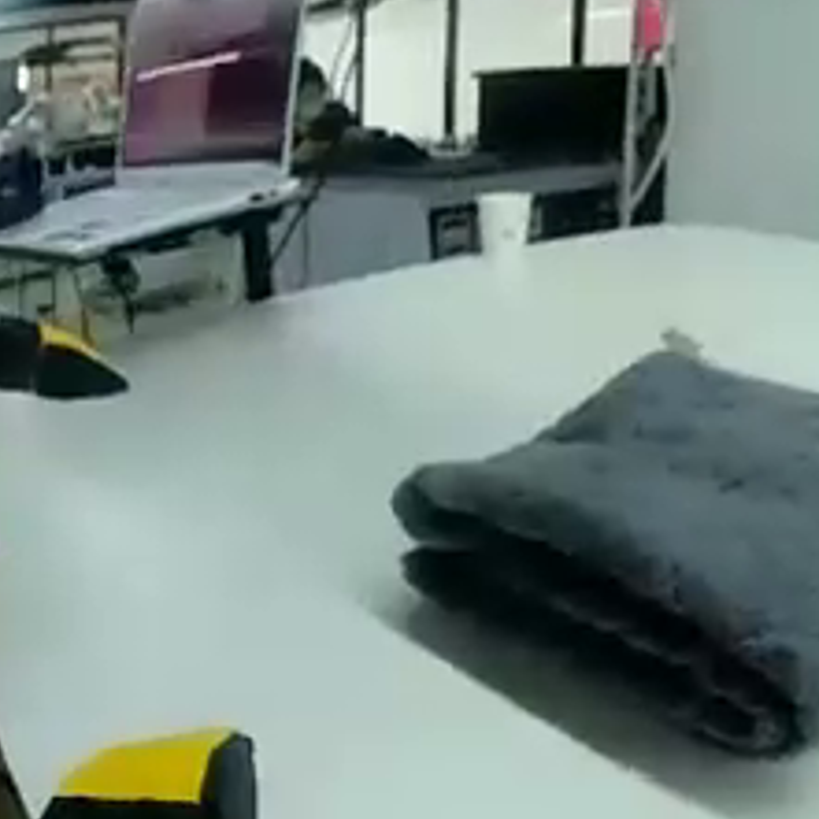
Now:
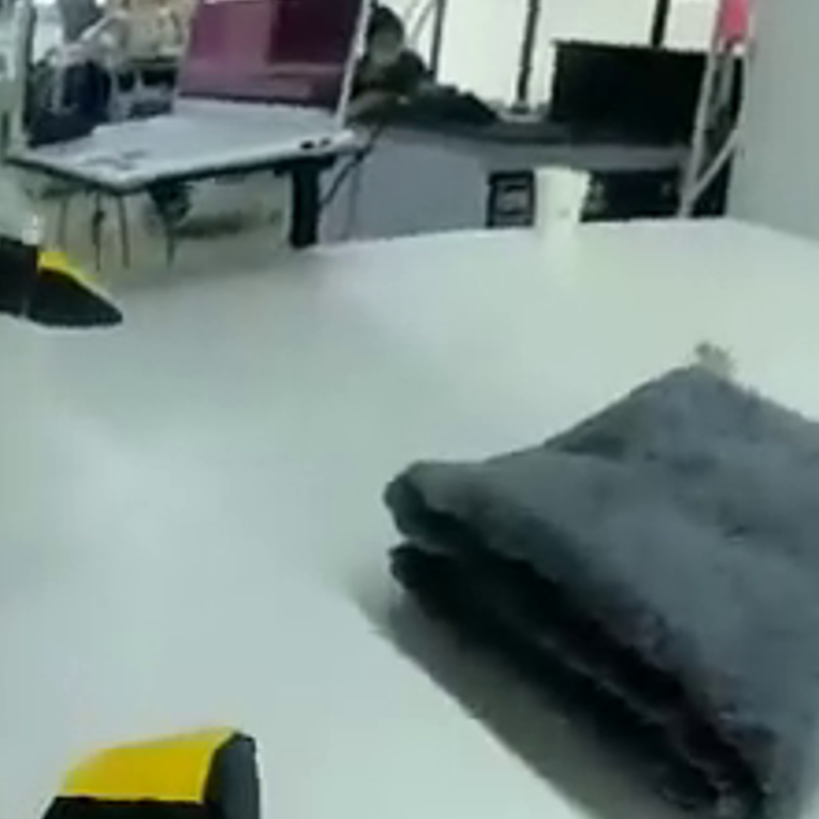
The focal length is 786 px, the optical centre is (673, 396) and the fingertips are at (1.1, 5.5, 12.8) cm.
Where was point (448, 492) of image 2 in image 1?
[454, 490]
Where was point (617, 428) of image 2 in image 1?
[599, 416]
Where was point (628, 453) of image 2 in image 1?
[614, 437]
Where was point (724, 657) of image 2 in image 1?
[738, 592]
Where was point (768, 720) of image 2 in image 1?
[789, 641]
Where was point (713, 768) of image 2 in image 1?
[741, 696]
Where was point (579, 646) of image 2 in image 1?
[599, 605]
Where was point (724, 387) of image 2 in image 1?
[694, 366]
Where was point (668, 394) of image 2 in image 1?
[644, 377]
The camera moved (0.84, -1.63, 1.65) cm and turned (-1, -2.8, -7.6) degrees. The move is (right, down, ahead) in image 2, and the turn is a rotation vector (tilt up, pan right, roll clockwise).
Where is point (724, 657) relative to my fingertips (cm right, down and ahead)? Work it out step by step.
Same point in image 1: (738, 592)
Lens distortion: too large to triangulate
Depth by eye ~ 20.7 cm
Right of the camera ~ 1.4 cm
Down from the camera ~ 7.2 cm
Offset = (right, down, depth) - fingertips = (1.4, 7.2, 20.7) - (1.1, 5.5, 12.8) = (0.3, 1.7, 7.9) cm
If I closed now, would that point be between the fingertips? no
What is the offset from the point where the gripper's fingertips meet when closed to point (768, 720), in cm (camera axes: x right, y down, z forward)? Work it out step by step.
Same point in image 1: (789, 641)
Lens distortion: too large to triangulate
Depth by eye ~ 19.2 cm
Right of the camera ~ 2.5 cm
Down from the camera ~ 8.5 cm
Offset = (right, down, depth) - fingertips = (2.5, 8.5, 19.2) - (1.1, 5.5, 12.8) = (1.4, 3.0, 6.4) cm
If I closed now, would that point be between the fingertips? no
